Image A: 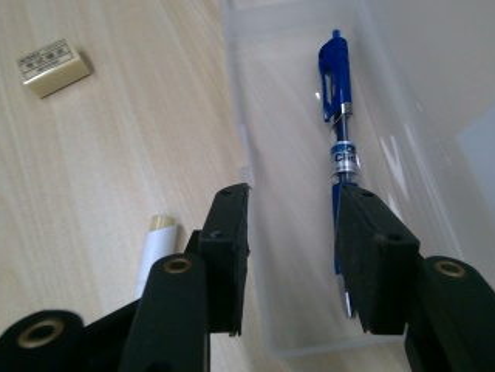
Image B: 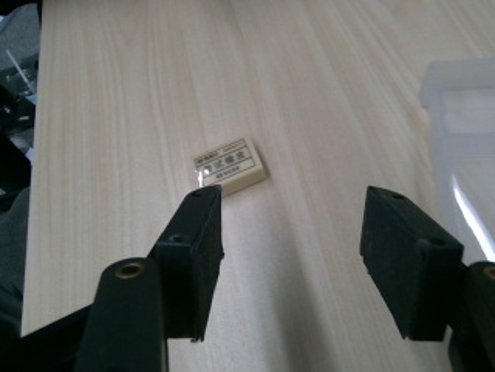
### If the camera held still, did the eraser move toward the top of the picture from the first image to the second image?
no

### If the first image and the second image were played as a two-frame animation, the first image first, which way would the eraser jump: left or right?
right

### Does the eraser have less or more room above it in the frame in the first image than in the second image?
less

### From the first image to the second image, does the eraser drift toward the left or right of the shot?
right

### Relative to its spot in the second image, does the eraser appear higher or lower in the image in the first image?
higher

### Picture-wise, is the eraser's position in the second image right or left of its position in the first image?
right

